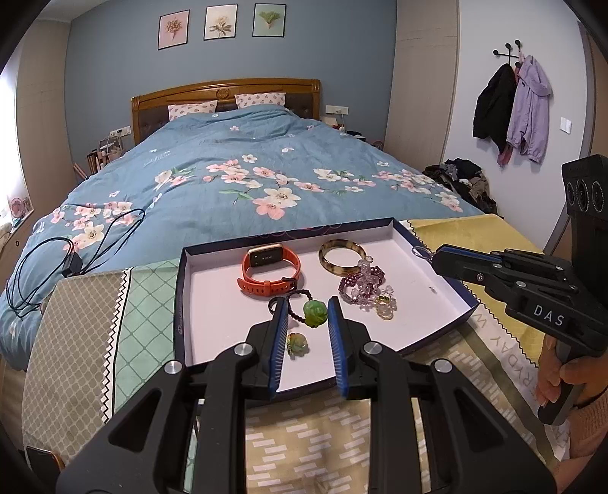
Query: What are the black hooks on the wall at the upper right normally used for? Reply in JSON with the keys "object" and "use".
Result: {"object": "wall hooks", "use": "hanging up coats and other clothes"}
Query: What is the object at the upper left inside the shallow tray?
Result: It is a smartwatch or fitness band with an orange strap.
Query: Assess if the blue floral duvet at pixel x=266, y=170 is at a larger distance from the camera than point x=213, y=237.
Result: Yep
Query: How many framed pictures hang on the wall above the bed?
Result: There are three framed pictures above the bed.
Query: Which lies at the greater depth: the green pendant at pixel x=315, y=313 or the orange smartwatch at pixel x=270, y=271?
Result: Farther: the orange smartwatch
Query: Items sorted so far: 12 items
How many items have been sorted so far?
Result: 12 items
Query: dist the orange smartwatch at pixel x=270, y=271 to the green pendant at pixel x=315, y=313?
Result: About 15.7cm.
